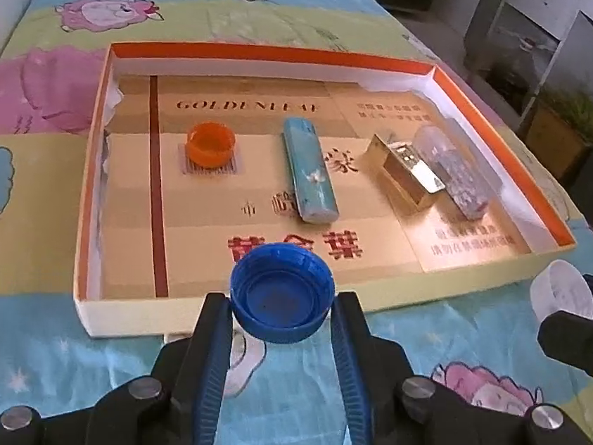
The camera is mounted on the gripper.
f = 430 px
<question>If the camera rolled a half turn around its lens axis, which side of the image would the small gold box near <406, 170> be on, right or left?</question>
<answer>Left</answer>
<question>If the small gold box near <406, 170> were slid straight up to the top edge of the photo, would it still be in the left half?</question>
<answer>No</answer>
